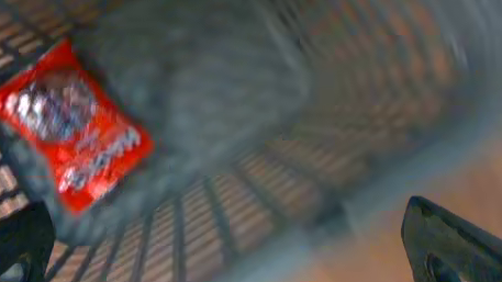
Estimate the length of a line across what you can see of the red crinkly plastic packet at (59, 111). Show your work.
Physical span ≈ 16.0 cm
Opposite edges: (25, 70), (117, 182)
Apparent span = √((117 − 25)² + (182 − 70)²) = 145 px
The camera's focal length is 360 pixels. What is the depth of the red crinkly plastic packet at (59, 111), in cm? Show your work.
Distance from the camera = focal length × physical span / apparent span = 360 × 16.0 / 145 = 39.7 cm
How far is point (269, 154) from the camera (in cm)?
38.2
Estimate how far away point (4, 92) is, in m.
0.381
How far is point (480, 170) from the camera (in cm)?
50.0
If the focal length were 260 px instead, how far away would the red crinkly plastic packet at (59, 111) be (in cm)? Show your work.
Distance from the camera = focal length × physical span / apparent span = 260 × 16.0 / 145 = 28.7 cm
